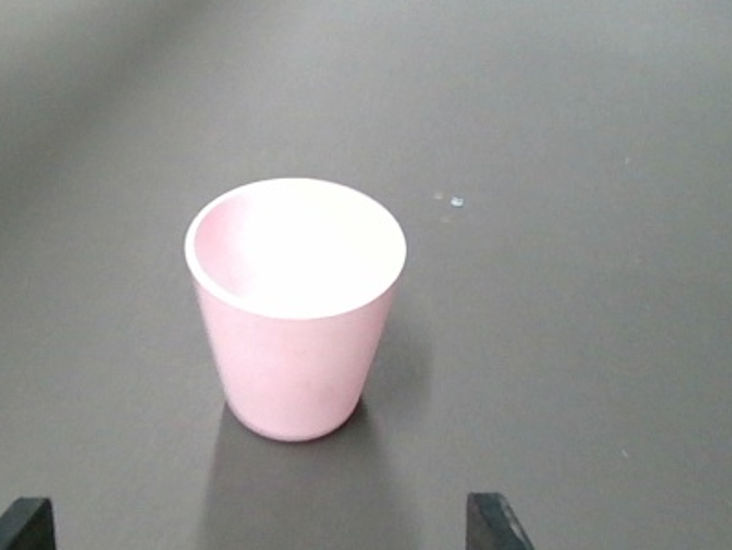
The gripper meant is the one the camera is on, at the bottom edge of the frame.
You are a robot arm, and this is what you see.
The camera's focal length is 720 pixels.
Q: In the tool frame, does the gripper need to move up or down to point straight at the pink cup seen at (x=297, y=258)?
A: Move up.
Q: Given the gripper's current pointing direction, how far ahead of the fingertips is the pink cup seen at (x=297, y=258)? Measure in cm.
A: It's 13.1 cm.
